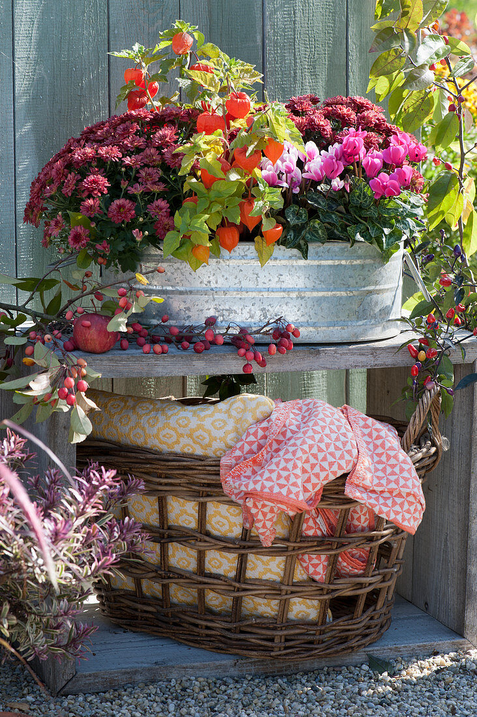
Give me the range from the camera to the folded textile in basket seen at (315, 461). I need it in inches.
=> roughly 72.2 inches
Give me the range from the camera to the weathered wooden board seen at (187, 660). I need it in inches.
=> roughly 78.3 inches
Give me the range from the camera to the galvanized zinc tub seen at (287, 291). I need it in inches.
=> roughly 76.9 inches
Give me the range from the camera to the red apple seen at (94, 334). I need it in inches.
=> roughly 73.6 inches
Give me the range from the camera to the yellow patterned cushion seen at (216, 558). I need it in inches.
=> roughly 77.1 inches
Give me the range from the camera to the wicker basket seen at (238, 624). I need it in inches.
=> roughly 77.3 inches
